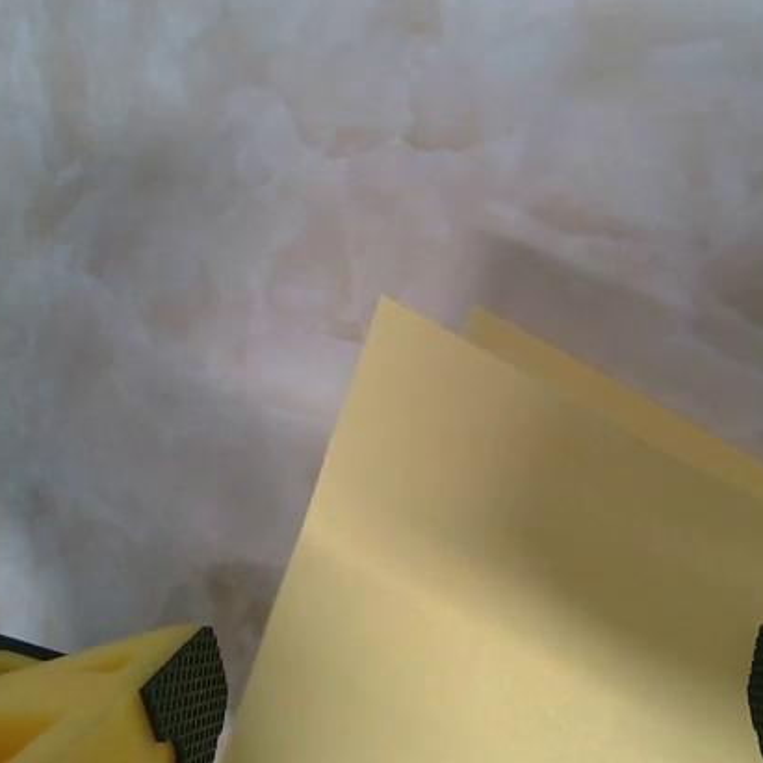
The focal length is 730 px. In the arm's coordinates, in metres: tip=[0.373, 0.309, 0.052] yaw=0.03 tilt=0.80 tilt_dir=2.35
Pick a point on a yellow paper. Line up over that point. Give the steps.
Yellow paper: pixel (524, 602)
Where the gripper would land: (591, 621)
Gap right in the image ≈ -0.013 m
Gap up in the image ≈ 0.001 m
Image right, in the arm's axes = (cos(yaw), sin(yaw)) = (cos(0.03), sin(0.03)) = (1.000, 0.030)
Image up, in the arm's axes = (-sin(yaw), cos(yaw)) = (-0.030, 1.000)
Move = gap right × image right + gap up × image up = -0.013 × (1.000, 0.030) + 0.001 × (-0.030, 1.000) = (-0.013, 0.001) m
Target = tip + move = (0.373, 0.309) + (-0.013, 0.001) = (0.360, 0.310) m
Distance to move = √((-0.013)² + 0.001²) = 0.013 m
Lined up before the move (within 0.02 m)? 0.013 < 0.02, so yes
